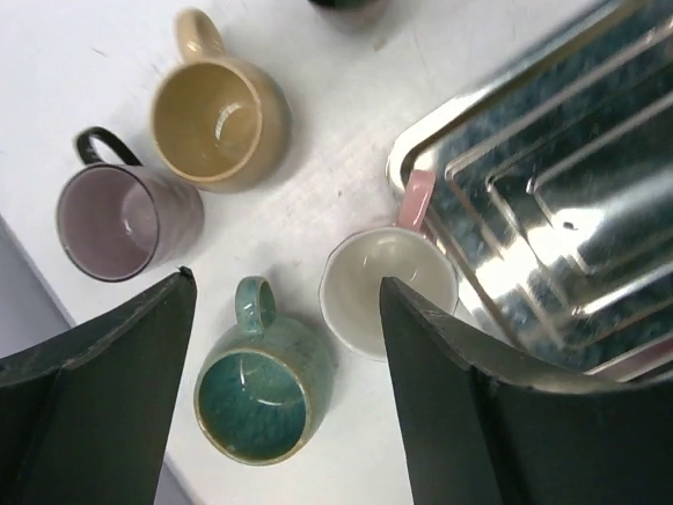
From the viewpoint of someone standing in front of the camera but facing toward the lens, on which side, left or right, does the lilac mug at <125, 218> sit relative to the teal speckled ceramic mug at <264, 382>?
right
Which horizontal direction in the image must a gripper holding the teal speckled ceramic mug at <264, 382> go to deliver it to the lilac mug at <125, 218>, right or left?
left
